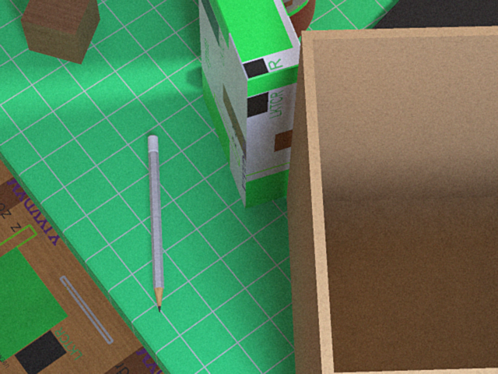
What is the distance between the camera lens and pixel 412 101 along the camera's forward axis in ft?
2.489

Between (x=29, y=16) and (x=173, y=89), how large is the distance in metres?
0.116

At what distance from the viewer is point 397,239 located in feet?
2.873

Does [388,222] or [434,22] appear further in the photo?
[434,22]

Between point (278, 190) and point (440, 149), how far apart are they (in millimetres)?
123

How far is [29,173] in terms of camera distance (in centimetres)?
89.8

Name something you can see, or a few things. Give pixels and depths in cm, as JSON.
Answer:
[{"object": "cube", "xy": [61, 27], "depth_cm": 90.1}]

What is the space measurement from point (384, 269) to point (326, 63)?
0.669ft

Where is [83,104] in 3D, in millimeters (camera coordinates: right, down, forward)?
(-121, -61, 922)

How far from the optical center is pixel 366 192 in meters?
0.877

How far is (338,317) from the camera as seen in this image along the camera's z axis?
85.1 cm

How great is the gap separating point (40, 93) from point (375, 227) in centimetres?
26.4

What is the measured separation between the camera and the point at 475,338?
2.775 feet

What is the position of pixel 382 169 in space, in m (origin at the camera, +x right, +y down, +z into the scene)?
(0.089, -0.012, 0.843)

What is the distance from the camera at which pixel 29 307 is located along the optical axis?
1828 mm

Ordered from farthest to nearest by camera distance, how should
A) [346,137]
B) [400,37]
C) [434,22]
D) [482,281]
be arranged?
[434,22], [482,281], [346,137], [400,37]

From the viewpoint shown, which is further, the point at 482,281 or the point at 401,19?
the point at 401,19

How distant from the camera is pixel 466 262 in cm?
86.9
